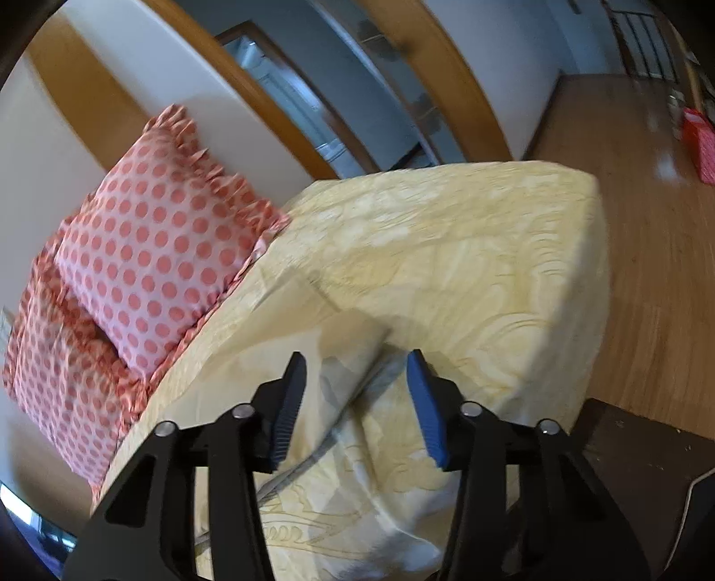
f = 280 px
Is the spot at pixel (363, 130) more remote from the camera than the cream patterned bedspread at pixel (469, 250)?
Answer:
Yes.
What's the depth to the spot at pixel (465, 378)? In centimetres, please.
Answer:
About 10.3 centimetres.
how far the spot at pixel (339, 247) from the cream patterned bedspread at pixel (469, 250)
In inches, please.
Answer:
About 5.2 inches.
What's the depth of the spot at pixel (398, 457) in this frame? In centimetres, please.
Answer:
About 9.6 centimetres.
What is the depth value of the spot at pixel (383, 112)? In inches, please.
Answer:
About 87.6 inches.
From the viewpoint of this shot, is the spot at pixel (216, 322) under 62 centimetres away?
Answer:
Yes.
